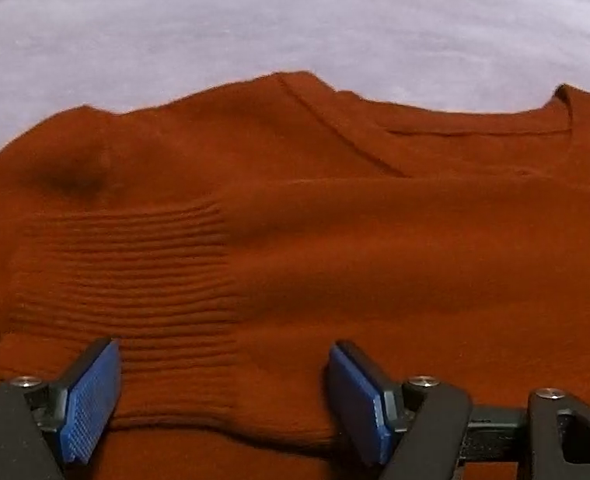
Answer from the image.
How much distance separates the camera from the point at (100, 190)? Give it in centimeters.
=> The camera is 19.6 cm from the point at (100, 190).
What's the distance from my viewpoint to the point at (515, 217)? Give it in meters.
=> Maybe 0.223 m.
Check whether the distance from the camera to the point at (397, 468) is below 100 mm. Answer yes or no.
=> Yes
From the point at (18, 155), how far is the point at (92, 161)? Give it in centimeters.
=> Around 3.3 cm, point to point.
